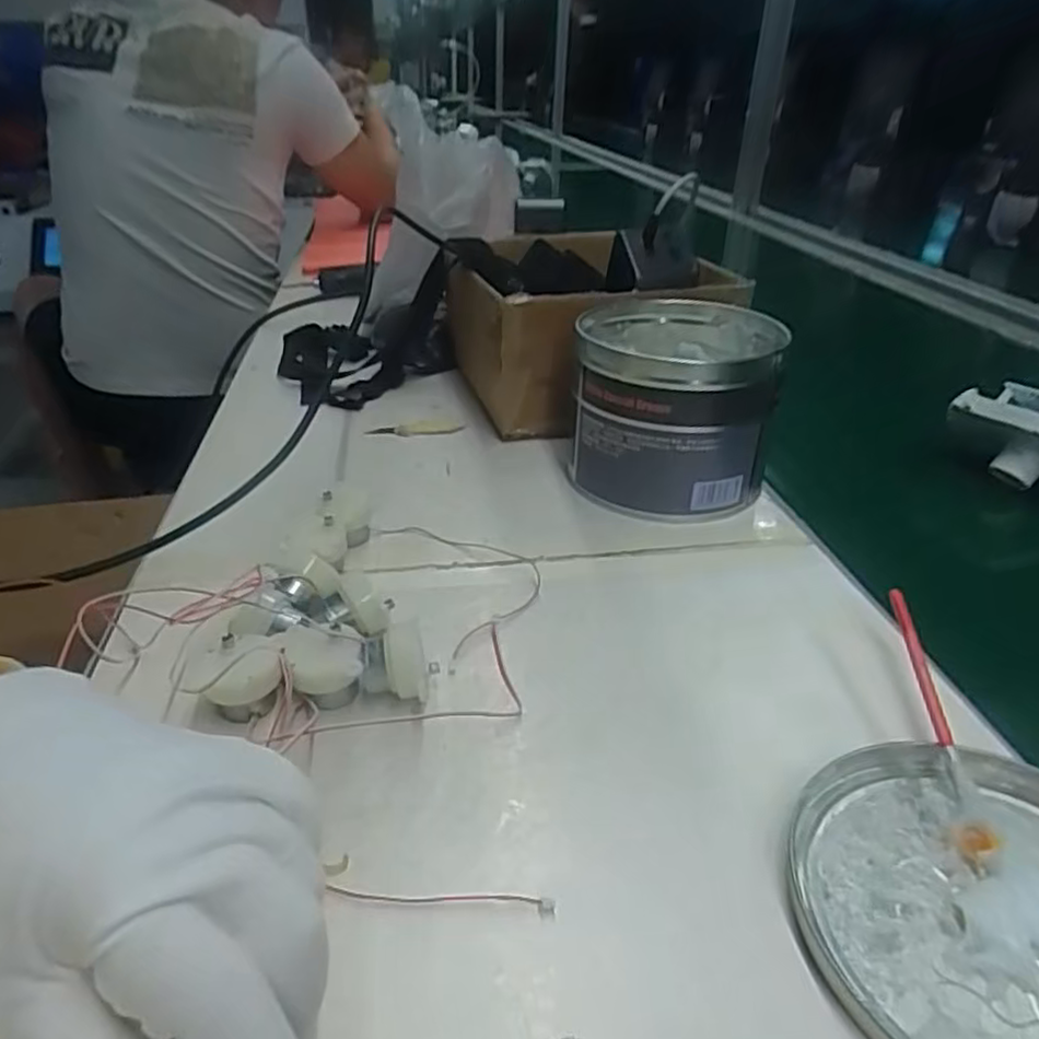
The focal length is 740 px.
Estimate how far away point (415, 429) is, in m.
0.560
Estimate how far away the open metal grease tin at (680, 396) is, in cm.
48.3
